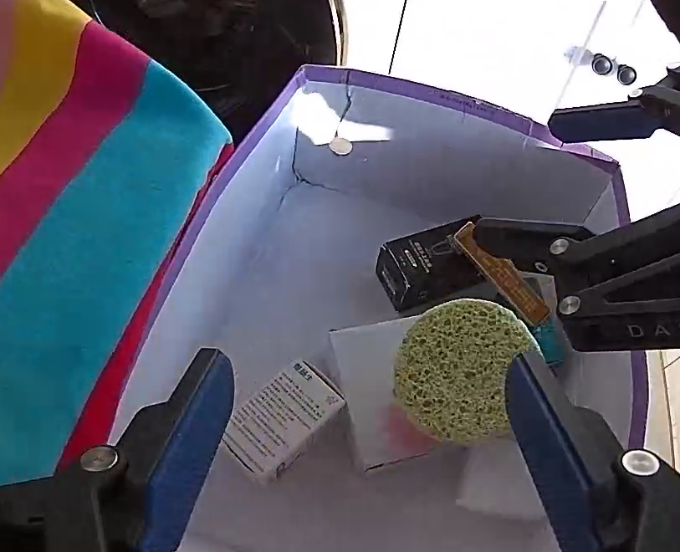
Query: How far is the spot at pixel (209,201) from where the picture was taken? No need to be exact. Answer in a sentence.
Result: The distance between the lens and the spot at pixel (209,201) is 26 centimeters.
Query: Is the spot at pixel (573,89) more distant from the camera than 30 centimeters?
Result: Yes.
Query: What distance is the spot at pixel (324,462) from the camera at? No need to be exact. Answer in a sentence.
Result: The spot at pixel (324,462) has a depth from the camera of 31 centimeters.
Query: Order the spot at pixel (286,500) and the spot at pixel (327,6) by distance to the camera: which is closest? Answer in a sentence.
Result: Depth-wise, of the spot at pixel (286,500) and the spot at pixel (327,6), the nearer is the spot at pixel (286,500).
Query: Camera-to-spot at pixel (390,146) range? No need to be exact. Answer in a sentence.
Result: The estimated depth of the spot at pixel (390,146) from the camera is 38 centimeters.
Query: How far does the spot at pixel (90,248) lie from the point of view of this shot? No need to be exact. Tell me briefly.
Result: The depth of the spot at pixel (90,248) is 22 centimeters.
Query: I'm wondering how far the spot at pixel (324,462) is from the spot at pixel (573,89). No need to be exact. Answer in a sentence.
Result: The spot at pixel (573,89) and the spot at pixel (324,462) sit about 53 centimeters from each other.
